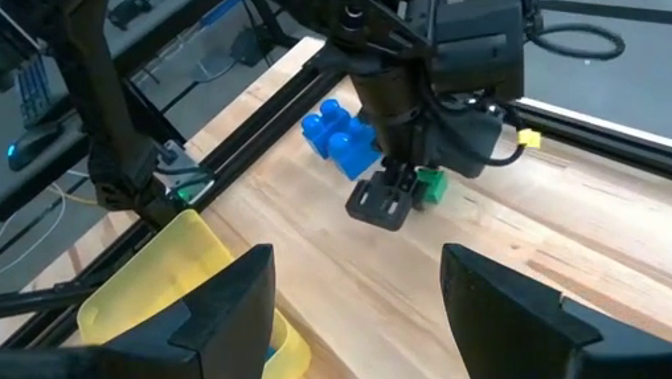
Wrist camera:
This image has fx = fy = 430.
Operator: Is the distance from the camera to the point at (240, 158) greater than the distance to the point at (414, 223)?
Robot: Yes
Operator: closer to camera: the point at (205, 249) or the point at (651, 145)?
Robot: Looks like the point at (651, 145).
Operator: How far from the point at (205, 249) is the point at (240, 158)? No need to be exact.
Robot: About 16 cm.
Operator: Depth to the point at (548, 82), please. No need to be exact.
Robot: 170 cm from the camera.
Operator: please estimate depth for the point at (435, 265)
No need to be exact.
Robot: Estimated at 43 cm.
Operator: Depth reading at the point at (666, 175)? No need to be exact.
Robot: About 40 cm.
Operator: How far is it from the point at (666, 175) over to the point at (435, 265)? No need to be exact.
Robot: They're about 22 cm apart.
